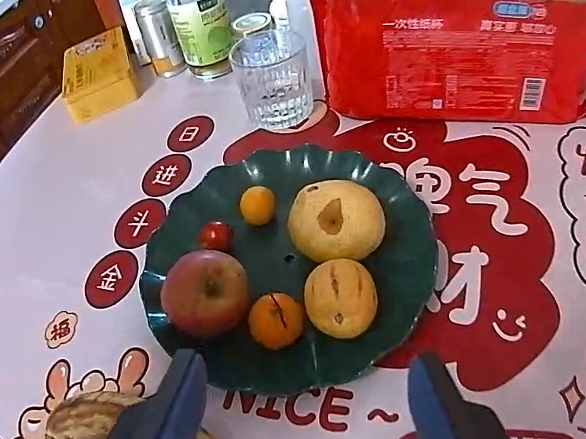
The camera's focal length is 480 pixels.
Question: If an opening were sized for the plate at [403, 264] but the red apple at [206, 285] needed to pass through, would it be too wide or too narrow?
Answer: too wide

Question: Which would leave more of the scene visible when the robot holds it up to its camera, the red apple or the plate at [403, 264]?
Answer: the red apple

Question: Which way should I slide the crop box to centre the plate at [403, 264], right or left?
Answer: right

